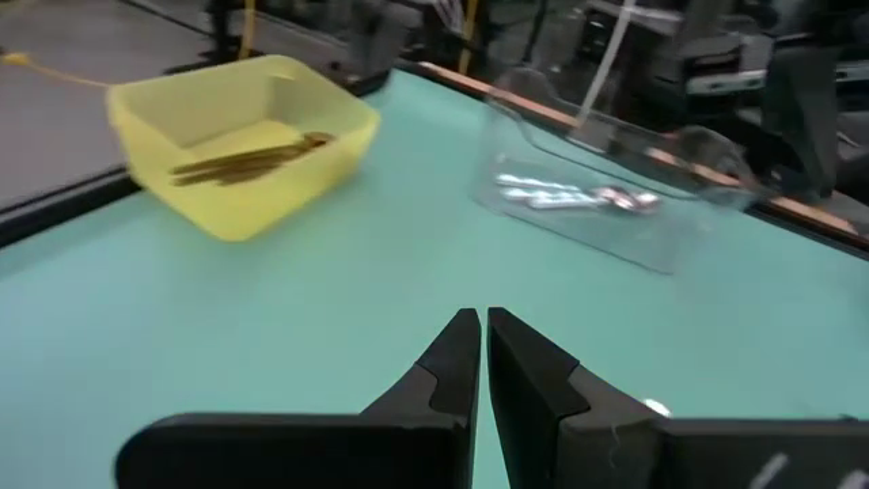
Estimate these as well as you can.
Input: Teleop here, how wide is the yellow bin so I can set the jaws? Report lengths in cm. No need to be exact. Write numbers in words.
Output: Twenty centimetres
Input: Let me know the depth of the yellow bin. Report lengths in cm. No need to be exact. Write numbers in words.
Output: Forty-two centimetres
